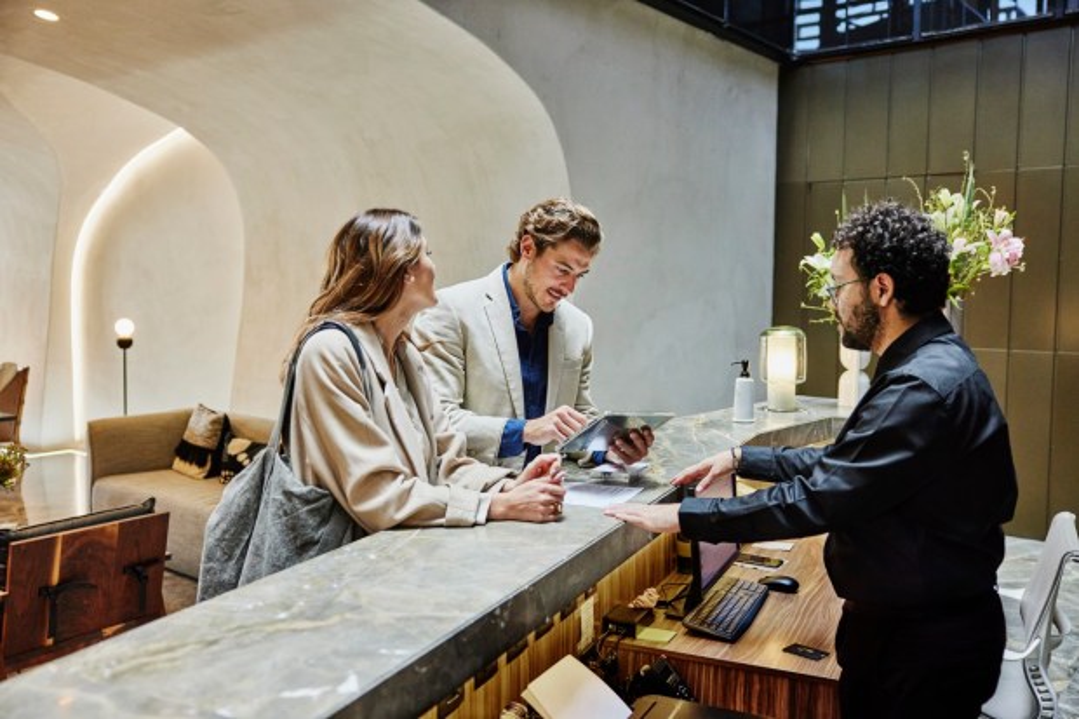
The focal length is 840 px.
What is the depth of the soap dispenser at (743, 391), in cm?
344.3
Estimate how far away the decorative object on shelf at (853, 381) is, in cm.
424.6
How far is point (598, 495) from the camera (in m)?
1.96
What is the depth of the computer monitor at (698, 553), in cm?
217.6
